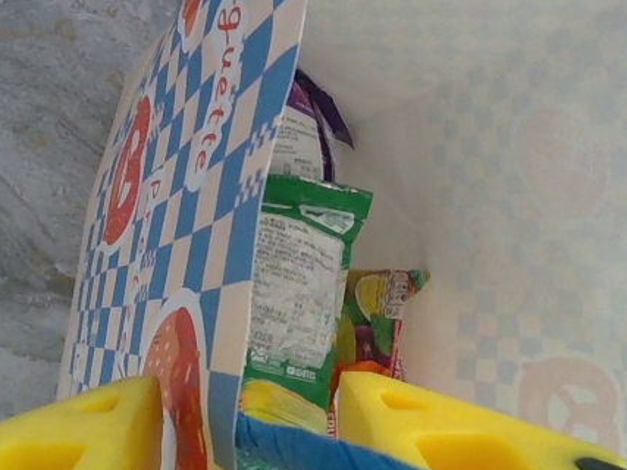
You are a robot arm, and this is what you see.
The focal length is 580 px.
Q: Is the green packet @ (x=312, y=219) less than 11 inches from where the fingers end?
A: yes
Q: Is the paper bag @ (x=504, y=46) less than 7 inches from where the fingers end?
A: no
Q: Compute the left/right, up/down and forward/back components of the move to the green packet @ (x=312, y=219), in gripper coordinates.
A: right: 1.3 inches, down: 2.5 inches and forward: 7.1 inches
